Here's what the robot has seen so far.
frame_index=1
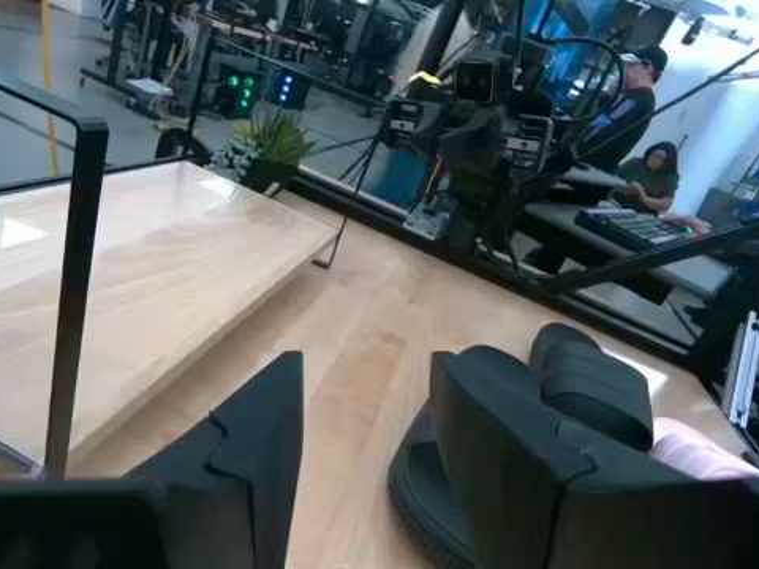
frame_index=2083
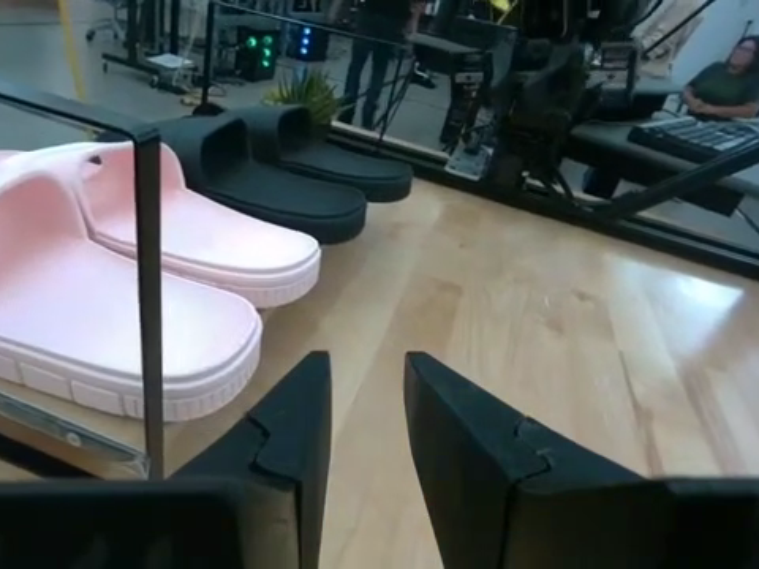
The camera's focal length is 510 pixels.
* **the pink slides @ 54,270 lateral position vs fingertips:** 15 centimeters to the left
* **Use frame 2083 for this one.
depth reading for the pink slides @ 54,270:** 26 centimeters
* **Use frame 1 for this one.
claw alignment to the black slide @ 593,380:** 21 centimeters to the right, 16 centimeters down
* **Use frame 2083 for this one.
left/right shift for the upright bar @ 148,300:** 7 centimeters to the left
